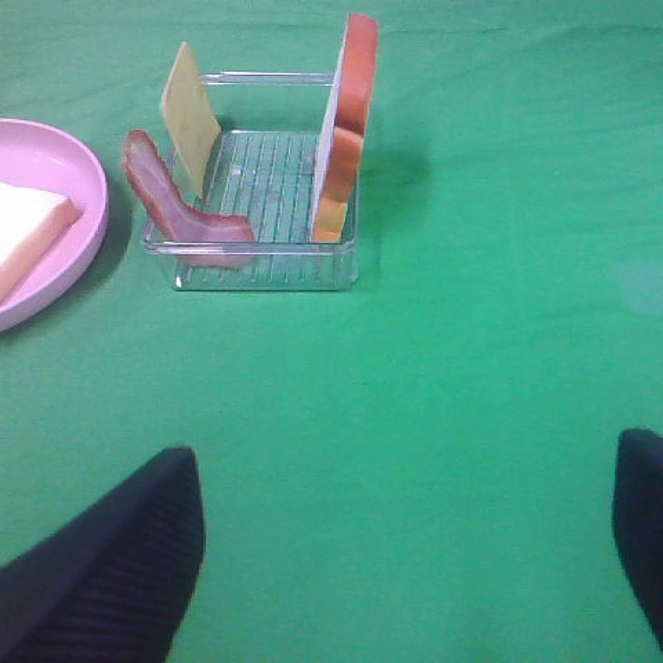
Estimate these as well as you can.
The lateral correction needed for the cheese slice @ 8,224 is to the left.
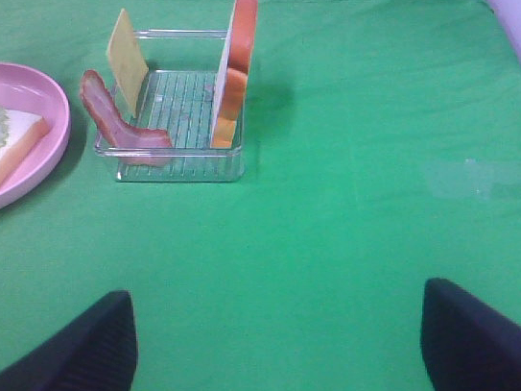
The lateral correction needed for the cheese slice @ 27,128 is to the left.
